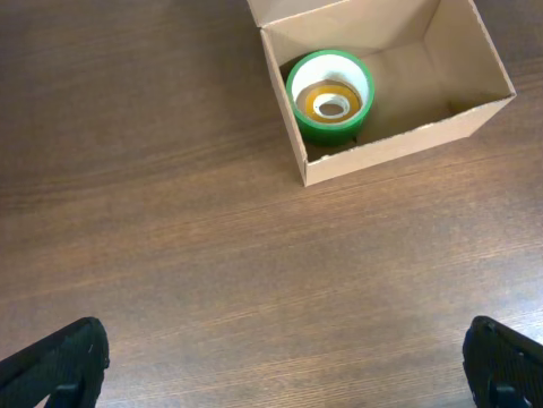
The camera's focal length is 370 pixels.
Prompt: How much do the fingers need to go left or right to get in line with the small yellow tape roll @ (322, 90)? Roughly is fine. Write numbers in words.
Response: Right four centimetres.

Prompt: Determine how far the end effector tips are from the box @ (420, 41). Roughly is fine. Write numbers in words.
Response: Forty-four centimetres.

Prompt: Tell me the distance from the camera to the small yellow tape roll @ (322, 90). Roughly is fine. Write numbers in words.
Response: Forty-one centimetres.

